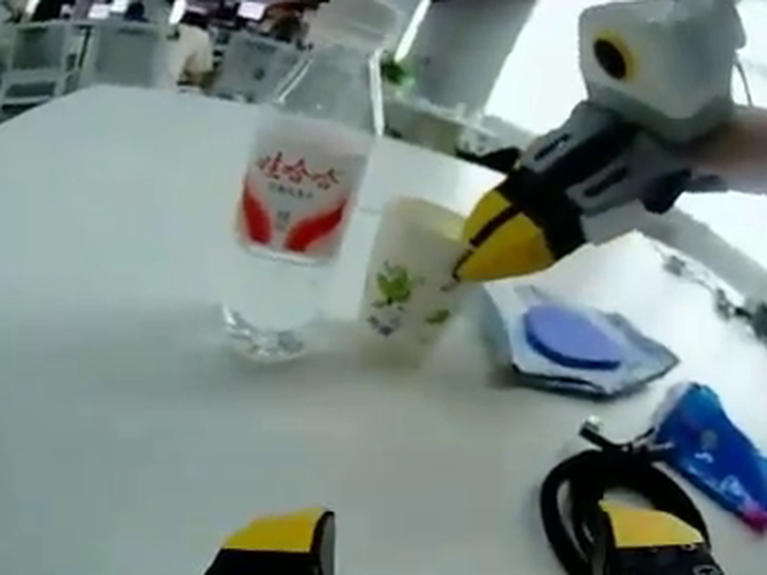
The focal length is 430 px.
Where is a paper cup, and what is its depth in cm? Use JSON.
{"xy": [414, 295], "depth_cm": 23.0}
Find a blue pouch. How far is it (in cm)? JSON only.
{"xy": [704, 443], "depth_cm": 29.1}
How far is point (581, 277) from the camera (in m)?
0.580
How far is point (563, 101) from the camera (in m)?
3.399
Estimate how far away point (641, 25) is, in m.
0.143
